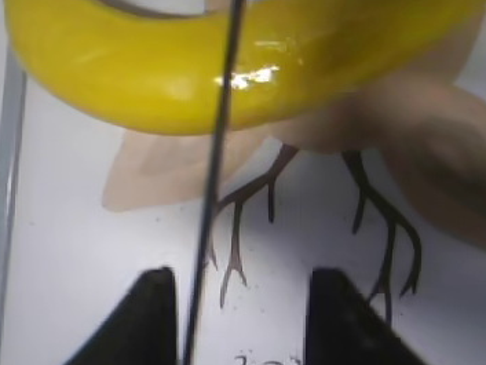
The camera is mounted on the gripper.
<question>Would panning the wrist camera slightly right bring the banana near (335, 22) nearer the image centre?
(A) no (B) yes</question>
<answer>B</answer>
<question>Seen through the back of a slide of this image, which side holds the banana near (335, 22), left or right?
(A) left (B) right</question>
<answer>A</answer>
